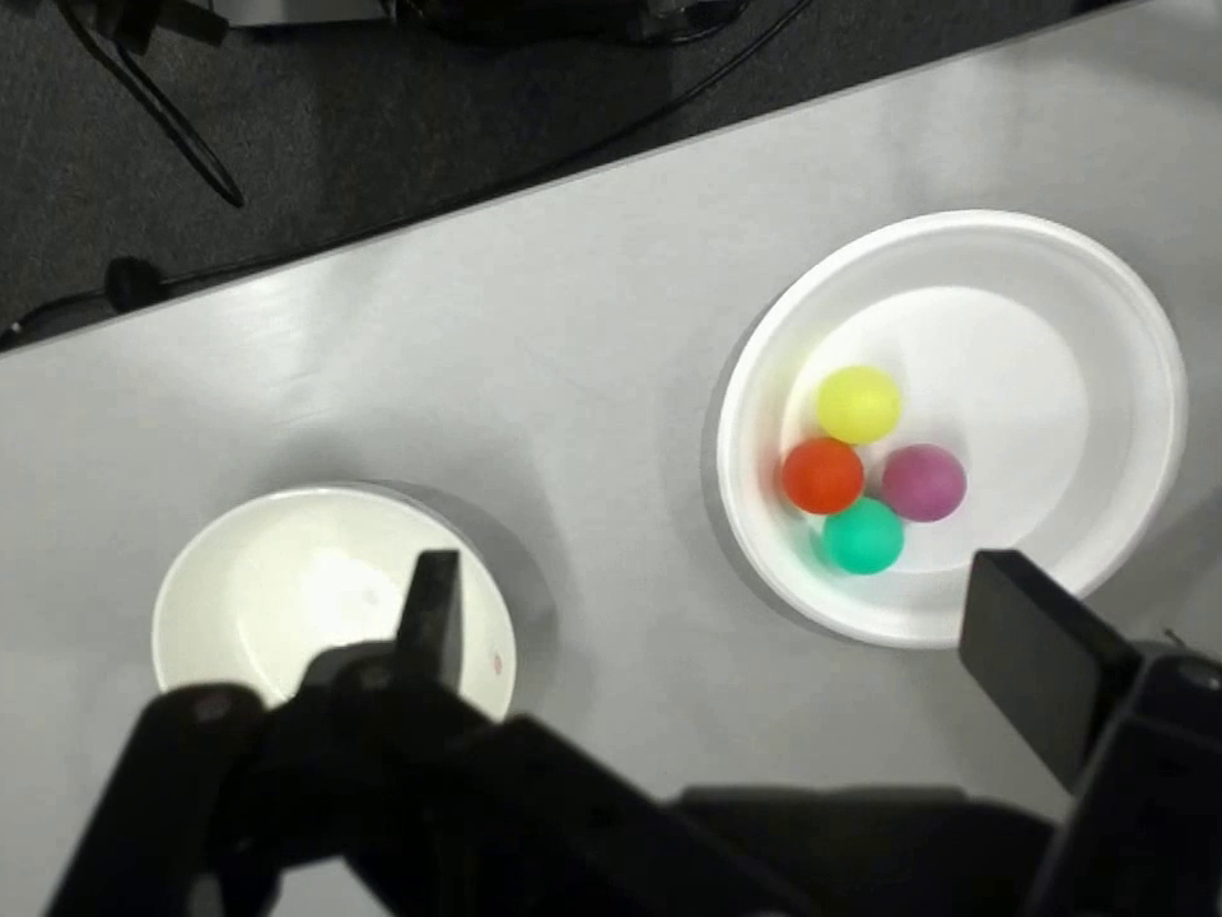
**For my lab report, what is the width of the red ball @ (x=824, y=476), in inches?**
1.5 in

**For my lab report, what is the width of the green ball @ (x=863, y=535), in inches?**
1.6 in

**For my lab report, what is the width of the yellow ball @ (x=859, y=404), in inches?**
1.6 in

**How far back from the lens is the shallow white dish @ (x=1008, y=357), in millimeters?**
469 mm

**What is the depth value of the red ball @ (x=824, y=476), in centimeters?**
45.2 cm

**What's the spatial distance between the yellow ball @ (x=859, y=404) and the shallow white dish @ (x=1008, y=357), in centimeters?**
8.8 cm

